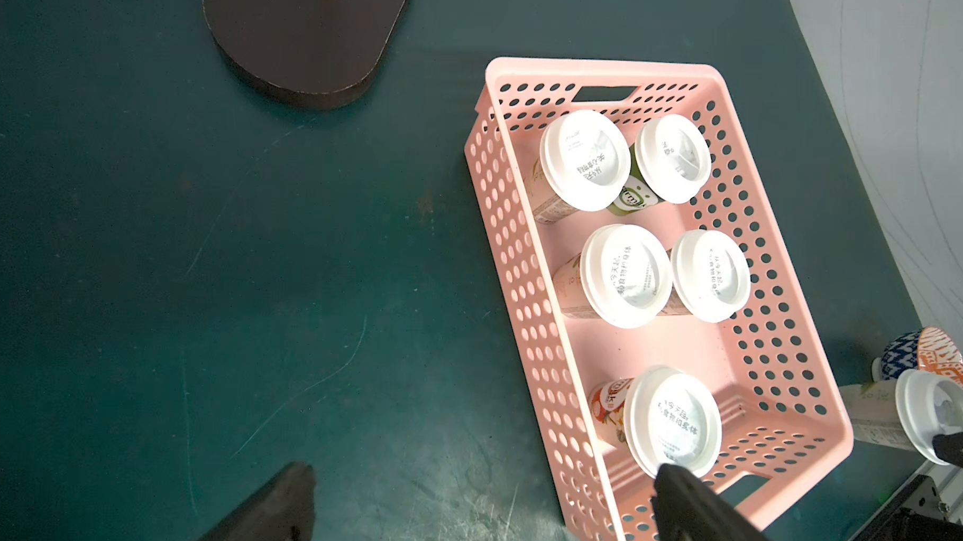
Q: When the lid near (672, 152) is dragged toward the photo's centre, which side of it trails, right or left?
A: right
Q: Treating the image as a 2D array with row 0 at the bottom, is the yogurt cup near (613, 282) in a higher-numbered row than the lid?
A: no
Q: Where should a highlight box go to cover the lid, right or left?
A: right
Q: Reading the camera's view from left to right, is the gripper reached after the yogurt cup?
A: no
